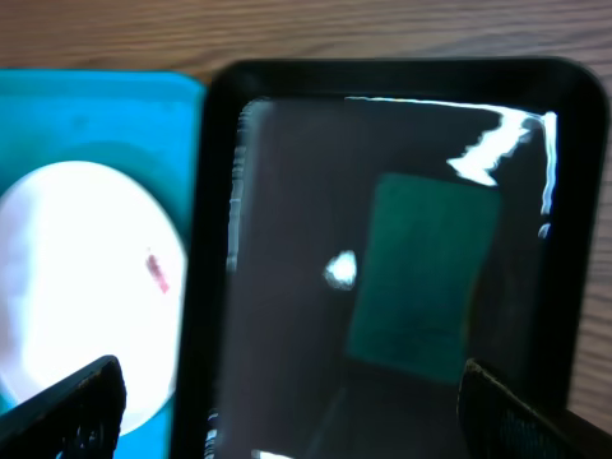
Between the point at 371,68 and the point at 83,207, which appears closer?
the point at 371,68

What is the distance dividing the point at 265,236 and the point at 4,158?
229 millimetres

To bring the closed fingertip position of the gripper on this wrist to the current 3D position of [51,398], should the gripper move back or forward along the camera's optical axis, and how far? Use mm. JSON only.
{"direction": "back", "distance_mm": 26}

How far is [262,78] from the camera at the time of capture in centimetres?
22.4

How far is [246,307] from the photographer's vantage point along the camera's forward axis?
0.25 metres

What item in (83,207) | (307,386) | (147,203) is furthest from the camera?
(83,207)

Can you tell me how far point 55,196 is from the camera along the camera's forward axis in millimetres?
290

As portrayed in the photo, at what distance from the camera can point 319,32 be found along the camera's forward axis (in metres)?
0.24

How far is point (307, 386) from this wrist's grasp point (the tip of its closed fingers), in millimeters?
158

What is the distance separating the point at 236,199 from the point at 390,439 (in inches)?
6.39

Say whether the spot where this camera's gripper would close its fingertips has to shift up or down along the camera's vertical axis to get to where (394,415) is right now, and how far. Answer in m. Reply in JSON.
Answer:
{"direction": "down", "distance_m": 0.067}

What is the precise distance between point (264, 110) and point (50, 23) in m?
0.19

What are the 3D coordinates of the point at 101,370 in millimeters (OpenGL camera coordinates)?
(-42, -29, -84)

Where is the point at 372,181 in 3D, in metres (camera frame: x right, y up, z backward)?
(0.036, 0.026, -0.228)

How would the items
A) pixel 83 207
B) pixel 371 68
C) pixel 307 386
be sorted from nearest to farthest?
pixel 371 68, pixel 307 386, pixel 83 207

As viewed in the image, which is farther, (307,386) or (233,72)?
(307,386)

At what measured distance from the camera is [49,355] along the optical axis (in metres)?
0.30

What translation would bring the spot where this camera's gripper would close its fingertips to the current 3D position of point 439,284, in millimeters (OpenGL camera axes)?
(70, 7, -113)

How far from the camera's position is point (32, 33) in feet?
1.00

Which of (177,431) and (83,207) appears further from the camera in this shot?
(83,207)

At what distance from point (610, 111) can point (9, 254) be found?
378mm

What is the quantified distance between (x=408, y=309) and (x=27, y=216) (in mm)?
279

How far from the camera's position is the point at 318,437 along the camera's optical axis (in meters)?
0.24

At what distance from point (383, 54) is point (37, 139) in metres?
0.26

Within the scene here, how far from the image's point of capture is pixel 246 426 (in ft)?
0.83

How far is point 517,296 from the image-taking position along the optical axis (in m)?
0.21

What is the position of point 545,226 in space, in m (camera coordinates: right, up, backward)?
(0.116, 0.002, -0.204)
